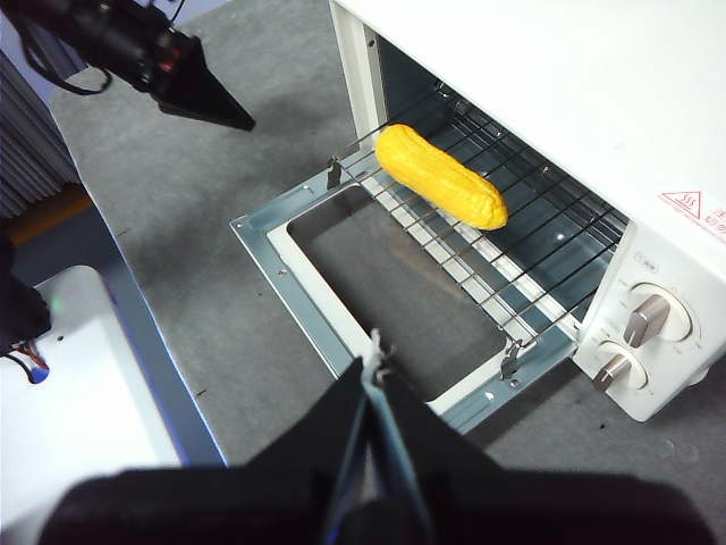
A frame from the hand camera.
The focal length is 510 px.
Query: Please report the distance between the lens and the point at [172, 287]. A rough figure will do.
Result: 52 centimeters.
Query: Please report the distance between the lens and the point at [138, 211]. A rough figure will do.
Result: 58 centimeters.
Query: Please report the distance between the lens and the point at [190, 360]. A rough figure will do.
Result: 47 centimeters.
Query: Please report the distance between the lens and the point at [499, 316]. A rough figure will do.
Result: 42 centimeters.
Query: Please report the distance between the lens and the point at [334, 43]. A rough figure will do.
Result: 71 centimeters.
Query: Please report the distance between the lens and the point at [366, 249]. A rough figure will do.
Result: 52 centimeters.
